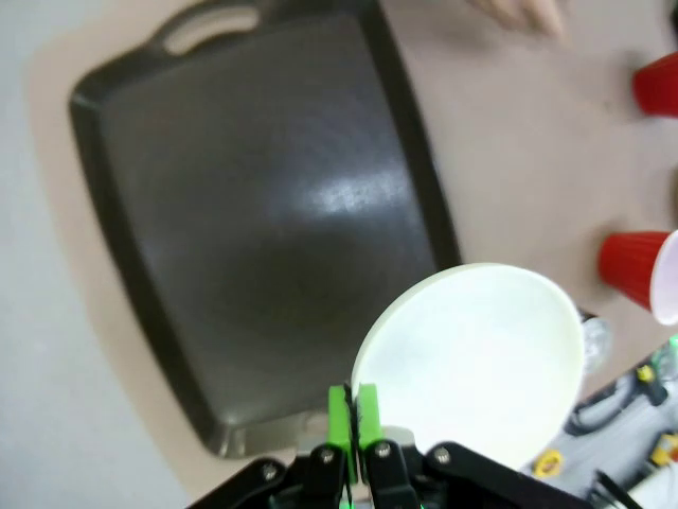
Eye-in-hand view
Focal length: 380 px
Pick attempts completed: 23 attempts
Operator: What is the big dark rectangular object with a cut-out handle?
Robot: It looks like a dark tray or flat pan.
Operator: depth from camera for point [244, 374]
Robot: 34.4 cm
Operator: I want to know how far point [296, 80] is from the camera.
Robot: 30.0 cm
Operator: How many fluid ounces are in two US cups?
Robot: 16 fluid ounces
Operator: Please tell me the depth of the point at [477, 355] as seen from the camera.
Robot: 17.1 cm
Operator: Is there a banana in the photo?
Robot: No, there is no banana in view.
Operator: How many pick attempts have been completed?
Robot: 23 pick attempts have been completed.
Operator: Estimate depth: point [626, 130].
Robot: 35.1 cm
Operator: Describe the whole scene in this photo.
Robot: A gripper with green tips is near a round white dish and a large dark tray with a handle, on a beige surface. Red cups stand along the right side, and part of a hand shows at the top. Some assorted clutter is visible in the lower right corner.
